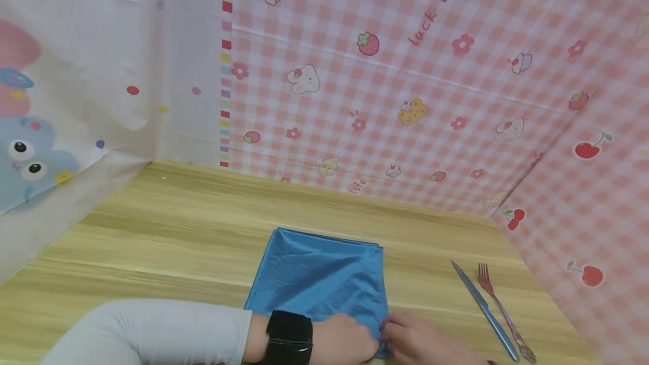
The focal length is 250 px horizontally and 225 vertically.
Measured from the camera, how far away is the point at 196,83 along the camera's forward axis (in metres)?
0.553

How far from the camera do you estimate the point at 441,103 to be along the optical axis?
0.573 m

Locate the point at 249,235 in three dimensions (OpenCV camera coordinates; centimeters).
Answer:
(-16.3, 12.4, 53.4)

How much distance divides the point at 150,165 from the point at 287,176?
353 mm

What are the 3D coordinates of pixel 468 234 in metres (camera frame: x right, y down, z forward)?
(0.394, 0.161, 0.704)

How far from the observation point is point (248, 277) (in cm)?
45.8

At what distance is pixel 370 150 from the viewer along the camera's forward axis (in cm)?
65.4

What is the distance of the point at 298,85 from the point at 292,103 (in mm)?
47

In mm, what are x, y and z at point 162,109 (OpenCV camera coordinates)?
(-380, -188, 586)

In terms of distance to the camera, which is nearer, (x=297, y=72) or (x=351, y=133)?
(x=297, y=72)

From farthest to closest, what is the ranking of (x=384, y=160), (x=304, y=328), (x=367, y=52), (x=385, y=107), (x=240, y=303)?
(x=384, y=160) > (x=385, y=107) > (x=367, y=52) > (x=240, y=303) > (x=304, y=328)

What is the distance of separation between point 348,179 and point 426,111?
27.7 centimetres

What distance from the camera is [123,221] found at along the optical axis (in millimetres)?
496

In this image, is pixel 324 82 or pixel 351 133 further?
pixel 351 133

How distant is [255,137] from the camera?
641mm

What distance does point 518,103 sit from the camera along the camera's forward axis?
1.864 ft

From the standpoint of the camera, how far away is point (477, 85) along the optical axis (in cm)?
54.4

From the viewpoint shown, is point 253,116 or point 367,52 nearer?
point 367,52

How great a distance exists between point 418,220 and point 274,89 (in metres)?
0.524

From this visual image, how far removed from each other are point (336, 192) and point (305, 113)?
0.855ft

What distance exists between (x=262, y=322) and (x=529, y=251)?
2.275ft

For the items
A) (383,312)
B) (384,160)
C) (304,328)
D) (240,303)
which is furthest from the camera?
(384,160)

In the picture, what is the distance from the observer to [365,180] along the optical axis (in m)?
0.719
